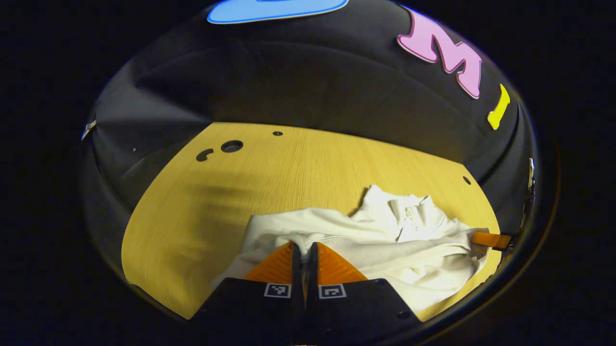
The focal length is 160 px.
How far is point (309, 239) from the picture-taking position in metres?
0.150

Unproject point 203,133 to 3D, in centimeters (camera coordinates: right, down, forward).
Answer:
(-29.5, -14.1, 35.2)

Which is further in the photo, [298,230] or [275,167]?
[275,167]

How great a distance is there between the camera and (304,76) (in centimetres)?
25.9

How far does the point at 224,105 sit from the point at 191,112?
0.124 m

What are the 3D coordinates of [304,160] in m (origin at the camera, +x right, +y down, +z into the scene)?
(-0.006, -0.039, 0.317)

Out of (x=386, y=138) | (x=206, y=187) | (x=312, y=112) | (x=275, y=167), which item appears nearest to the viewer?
(x=206, y=187)

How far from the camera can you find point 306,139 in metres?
0.378

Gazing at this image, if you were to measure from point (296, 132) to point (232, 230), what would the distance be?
0.312 m

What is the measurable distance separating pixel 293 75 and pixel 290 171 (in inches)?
9.20

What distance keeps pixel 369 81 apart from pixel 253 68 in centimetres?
25.0

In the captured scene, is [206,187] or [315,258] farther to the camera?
[206,187]

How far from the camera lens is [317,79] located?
26.6 centimetres

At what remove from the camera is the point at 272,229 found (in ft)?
0.599

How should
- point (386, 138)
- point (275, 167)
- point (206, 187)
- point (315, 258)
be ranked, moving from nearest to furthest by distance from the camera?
point (315, 258) < point (206, 187) < point (275, 167) < point (386, 138)

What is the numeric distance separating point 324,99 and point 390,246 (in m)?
0.351

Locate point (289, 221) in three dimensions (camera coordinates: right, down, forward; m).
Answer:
(-0.023, 0.068, 0.196)

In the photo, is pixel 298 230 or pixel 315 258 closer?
pixel 315 258

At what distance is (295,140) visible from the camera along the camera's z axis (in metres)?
0.366

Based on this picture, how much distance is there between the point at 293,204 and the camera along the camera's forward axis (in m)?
0.233

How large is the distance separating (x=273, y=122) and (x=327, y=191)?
275 millimetres

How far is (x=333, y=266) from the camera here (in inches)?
3.67

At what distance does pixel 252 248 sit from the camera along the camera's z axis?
0.157 m
